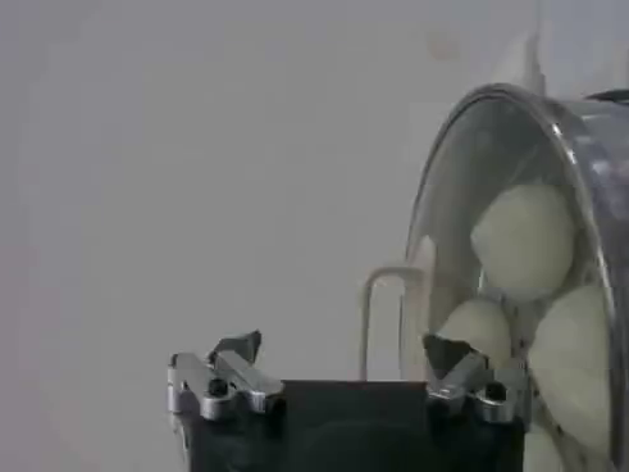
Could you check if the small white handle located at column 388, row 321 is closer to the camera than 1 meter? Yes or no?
Yes.
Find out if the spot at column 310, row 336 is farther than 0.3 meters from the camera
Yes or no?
Yes.
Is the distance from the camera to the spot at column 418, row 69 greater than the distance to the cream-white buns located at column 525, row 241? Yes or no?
Yes.
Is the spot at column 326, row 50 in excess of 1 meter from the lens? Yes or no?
No.
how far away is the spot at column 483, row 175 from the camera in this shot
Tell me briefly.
It's roughly 0.305 meters from the lens.
